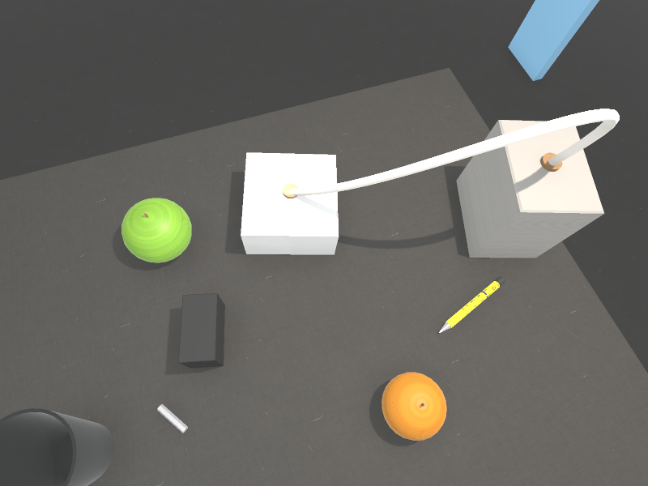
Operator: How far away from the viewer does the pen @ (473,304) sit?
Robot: The depth of the pen @ (473,304) is 20.7 in.
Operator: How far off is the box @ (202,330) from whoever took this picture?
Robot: Measured from the camera, the box @ (202,330) is 17.4 in away.
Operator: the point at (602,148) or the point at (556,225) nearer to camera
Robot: Of the point at (602,148) and the point at (556,225), the shallower in depth is the point at (556,225).
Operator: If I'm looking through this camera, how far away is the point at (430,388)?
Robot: From the viewpoint of this photo, the point at (430,388) is 17.0 in away.
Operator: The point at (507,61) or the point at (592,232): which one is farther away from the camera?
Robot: Out of the point at (507,61) and the point at (592,232), the one further from the camera is the point at (507,61).
